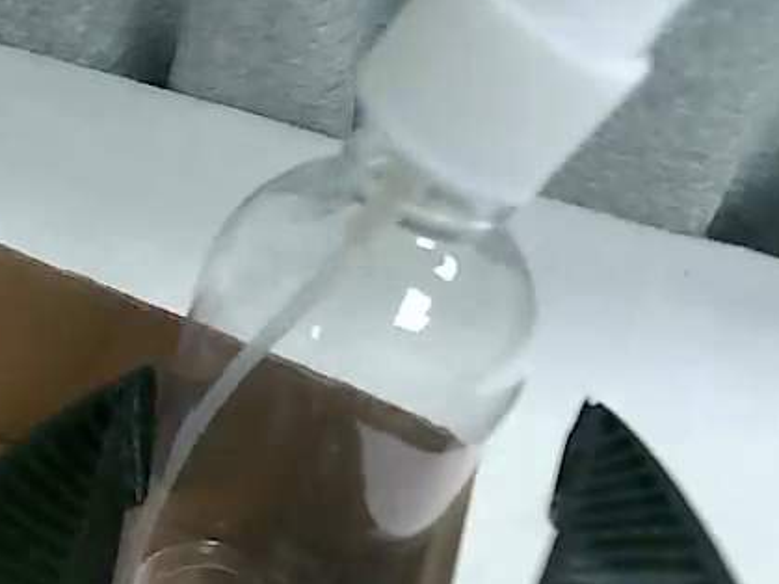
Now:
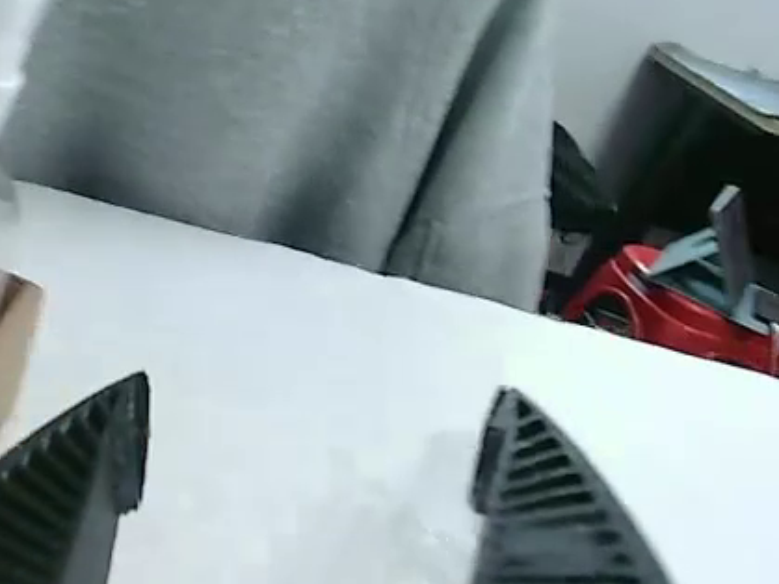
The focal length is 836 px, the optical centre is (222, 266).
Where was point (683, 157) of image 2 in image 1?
out of view
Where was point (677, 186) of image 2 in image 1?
out of view
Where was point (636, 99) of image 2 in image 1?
out of view
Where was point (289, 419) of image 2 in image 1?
hidden
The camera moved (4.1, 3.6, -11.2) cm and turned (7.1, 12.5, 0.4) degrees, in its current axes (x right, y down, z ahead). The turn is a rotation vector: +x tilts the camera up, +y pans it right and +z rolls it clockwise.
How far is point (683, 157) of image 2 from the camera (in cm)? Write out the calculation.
Same point in image 1: out of view, so can't triangulate
Depth ≈ 178.9 cm
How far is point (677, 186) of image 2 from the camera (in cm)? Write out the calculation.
Same point in image 1: out of view, so can't triangulate
Depth ≈ 181.8 cm
